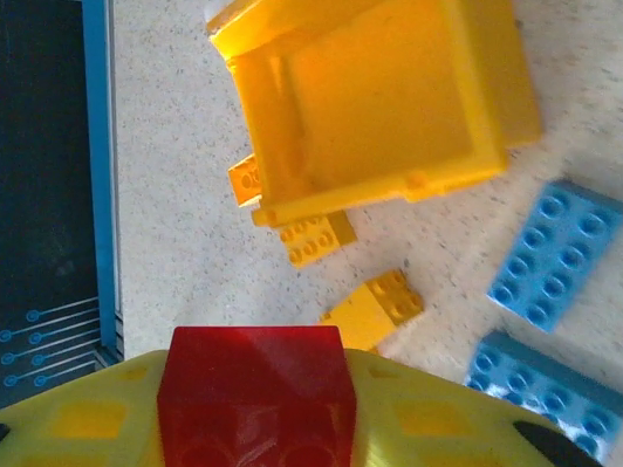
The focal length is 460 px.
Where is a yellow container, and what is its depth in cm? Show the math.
Location: (390, 70)
Opposite edges: (243, 107), (520, 36)
Apparent size = sqrt((520 - 243)^2 + (107 - 36)^2) = 286 px
Real size ≈ 16.2 cm
Depth = focal length * real size / apparent size = 460 * 16.2 / 286 = 26.1 cm
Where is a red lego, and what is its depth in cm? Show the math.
Location: (259, 392)
Opposite edges: (158, 403), (355, 403)
Apparent size = 355 - 158 = 197 px
Real size ≈ 3.2 cm
Depth = focal length * real size / apparent size = 460 * 3.2 / 197 = 7.5 cm
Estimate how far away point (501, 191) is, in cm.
23.3
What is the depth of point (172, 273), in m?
0.501
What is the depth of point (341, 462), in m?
0.076
